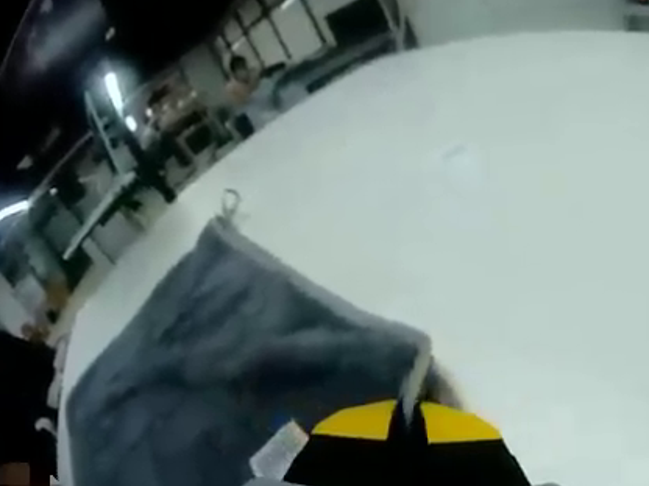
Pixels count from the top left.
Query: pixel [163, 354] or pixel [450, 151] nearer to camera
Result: The nearer to the camera, of pixel [163, 354] and pixel [450, 151], is pixel [163, 354].
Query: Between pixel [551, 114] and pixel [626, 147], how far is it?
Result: distance from pixel [626, 147] to pixel [551, 114] is roughly 97 millimeters
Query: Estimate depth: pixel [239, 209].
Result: Pixel [239, 209] has a depth from the camera of 449 millimeters.
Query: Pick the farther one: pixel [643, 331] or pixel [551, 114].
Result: From the camera's viewpoint, the farther of pixel [643, 331] and pixel [551, 114] is pixel [551, 114].
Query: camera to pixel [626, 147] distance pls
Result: The depth of pixel [626, 147] is 163 millimeters.
